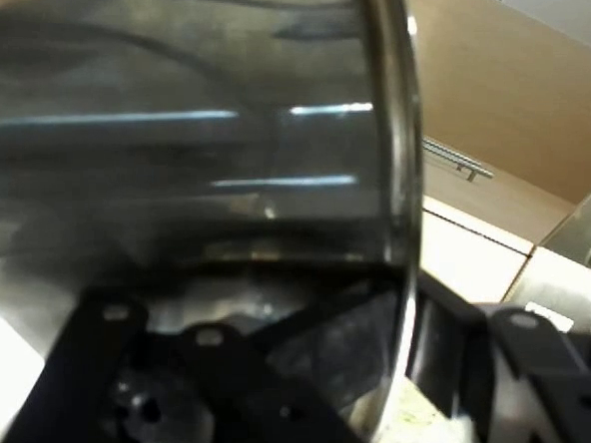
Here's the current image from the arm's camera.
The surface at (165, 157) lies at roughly 13.6 cm from the camera.
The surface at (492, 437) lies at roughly 11.7 cm from the camera.
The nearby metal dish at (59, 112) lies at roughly 13.1 cm from the camera.
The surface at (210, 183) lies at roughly 13.9 cm from the camera.
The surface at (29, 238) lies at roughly 13.4 cm from the camera.
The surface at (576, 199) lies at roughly 193.7 cm from the camera.
